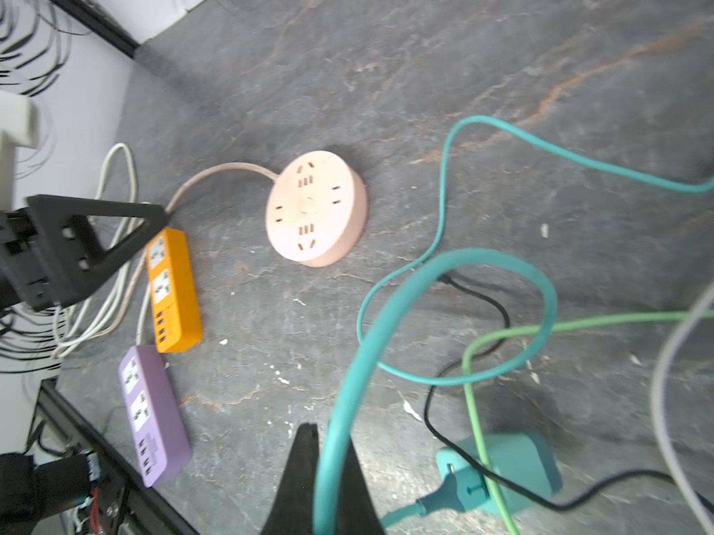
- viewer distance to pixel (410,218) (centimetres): 26
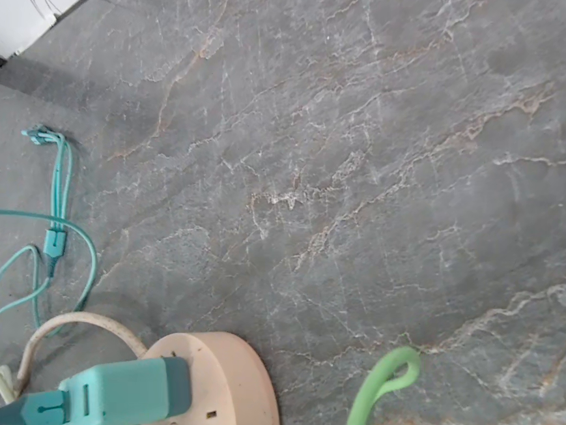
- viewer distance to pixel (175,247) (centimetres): 31
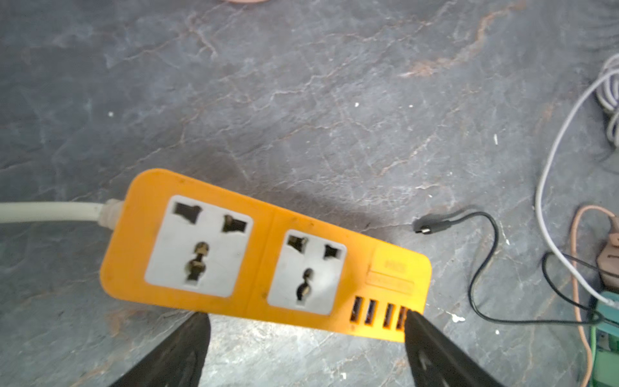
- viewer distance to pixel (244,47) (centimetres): 12
